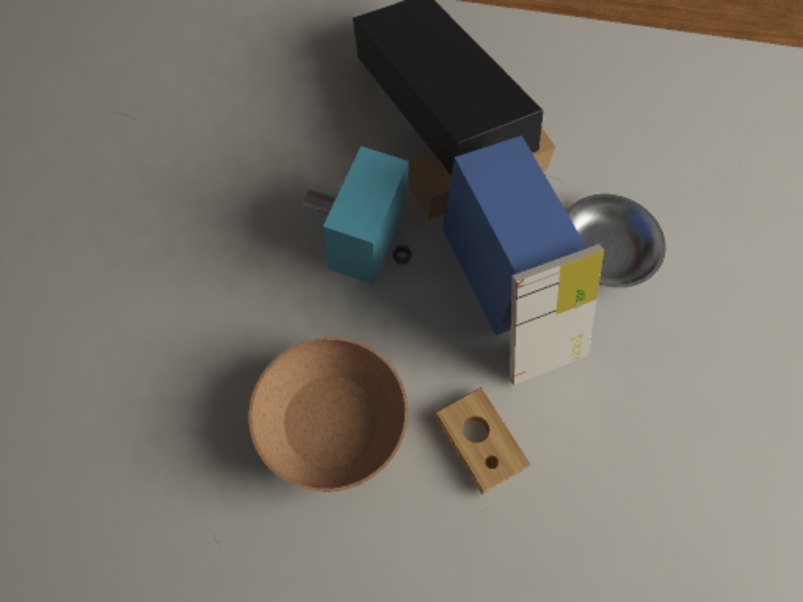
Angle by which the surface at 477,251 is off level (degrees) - 90°
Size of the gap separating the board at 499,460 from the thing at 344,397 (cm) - 2.6 centimeters
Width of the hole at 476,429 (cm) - 1.9 centimeters
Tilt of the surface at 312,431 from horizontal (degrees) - 0°
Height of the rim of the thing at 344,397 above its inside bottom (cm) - 2.5 centimeters
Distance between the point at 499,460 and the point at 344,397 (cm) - 11.3 centimeters
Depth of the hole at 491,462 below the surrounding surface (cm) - 0.8 centimeters
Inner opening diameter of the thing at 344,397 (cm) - 9.9 centimeters
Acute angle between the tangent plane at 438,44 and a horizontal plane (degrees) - 13°
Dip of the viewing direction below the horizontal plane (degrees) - 65°
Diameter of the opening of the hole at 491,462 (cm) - 0.9 centimeters
